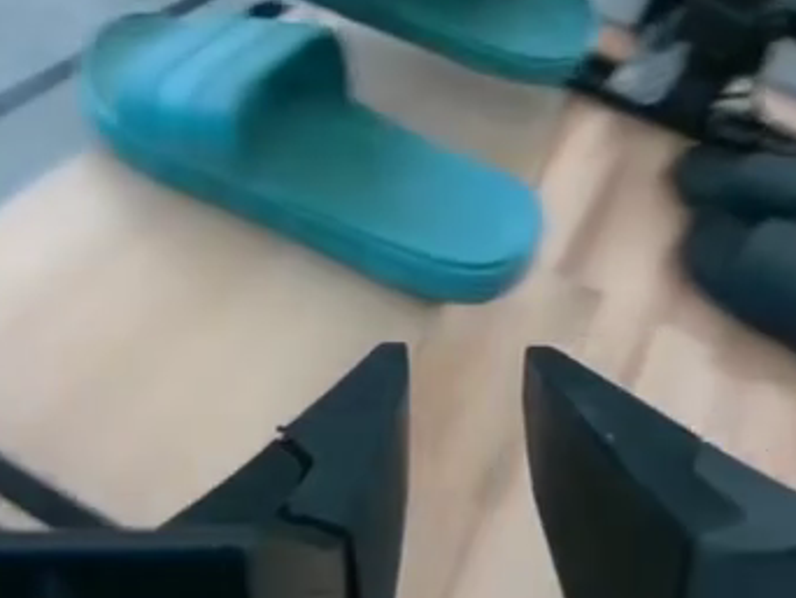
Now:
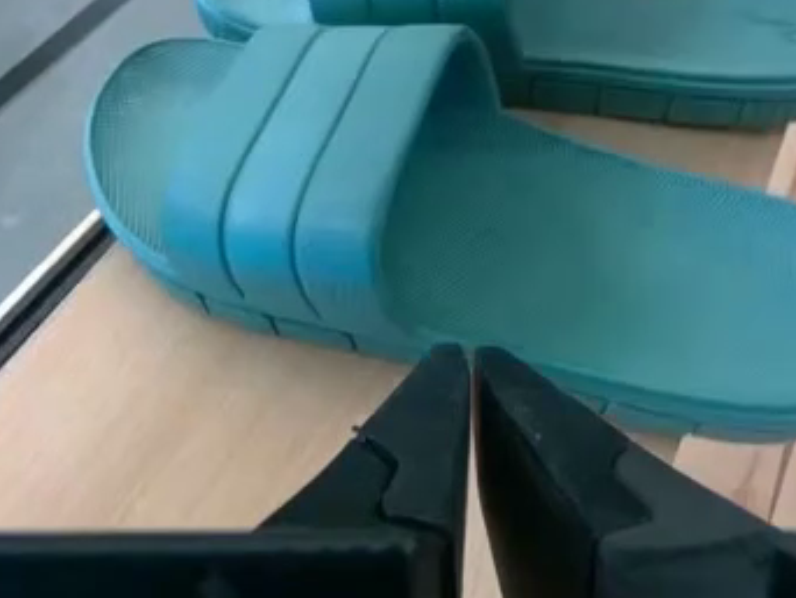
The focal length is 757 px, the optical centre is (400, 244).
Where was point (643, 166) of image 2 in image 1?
[418, 143]
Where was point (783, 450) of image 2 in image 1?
hidden
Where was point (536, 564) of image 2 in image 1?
on the gripper
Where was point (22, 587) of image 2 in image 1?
on the gripper
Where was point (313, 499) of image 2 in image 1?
on the gripper
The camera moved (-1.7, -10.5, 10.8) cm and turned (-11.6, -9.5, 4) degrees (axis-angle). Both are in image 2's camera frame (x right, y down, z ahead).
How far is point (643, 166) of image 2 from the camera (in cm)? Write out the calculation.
In image 1: (418, 143)
Lens distortion: small
Without the rotation = (418, 143) rotated by (11.6, 9.5, -4) degrees = (536, -29)
Parallax in y = -29 - 166 = -195 px
Pixels from centre = -29 - 244 = -273 px
Depth = (focal length × move down - pixels from centre × move ahead) / parallax = (757 × (-10.5) - (-273) × 10.8) / (-195) = (-7948.5 - (-2948.4)) / (-195) = -5000.1 / (-195) = 25.6 cm
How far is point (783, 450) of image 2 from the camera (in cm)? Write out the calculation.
In image 1: hidden, so can't triangulate
Depth ≈ 40.0 cm
